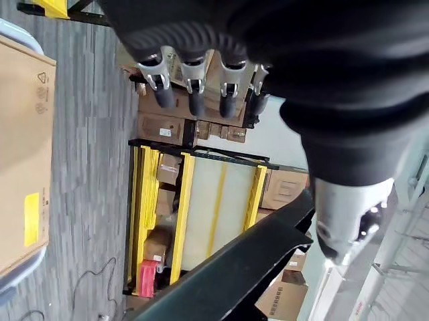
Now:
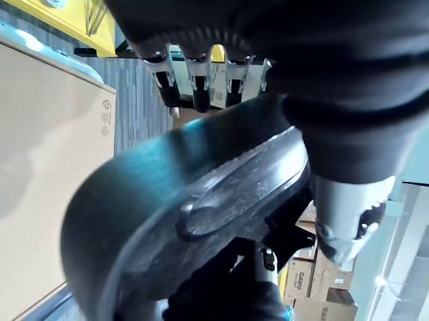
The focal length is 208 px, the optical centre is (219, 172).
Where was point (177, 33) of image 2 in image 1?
on the gripper
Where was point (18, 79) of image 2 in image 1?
out of view
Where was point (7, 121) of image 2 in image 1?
out of view
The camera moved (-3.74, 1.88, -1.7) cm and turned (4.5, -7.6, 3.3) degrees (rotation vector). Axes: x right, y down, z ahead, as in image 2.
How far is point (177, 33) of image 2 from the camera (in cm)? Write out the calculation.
In image 1: it moves with the camera, so can't triangulate
Depth by eye ~ 6.7 cm
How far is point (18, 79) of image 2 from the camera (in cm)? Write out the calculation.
In image 1: out of view, so can't triangulate
Depth by eye ~ 25.4 cm
